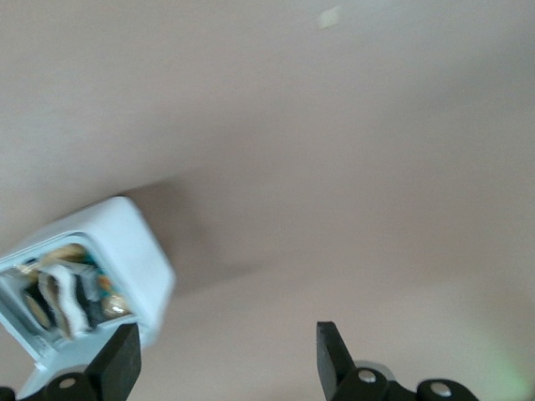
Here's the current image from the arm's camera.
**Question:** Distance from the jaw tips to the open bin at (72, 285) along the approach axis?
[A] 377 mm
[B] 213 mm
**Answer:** [B] 213 mm

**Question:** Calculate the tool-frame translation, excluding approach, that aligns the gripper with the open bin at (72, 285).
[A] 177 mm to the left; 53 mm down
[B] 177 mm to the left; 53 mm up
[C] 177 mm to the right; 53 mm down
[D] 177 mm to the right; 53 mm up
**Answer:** [A] 177 mm to the left; 53 mm down

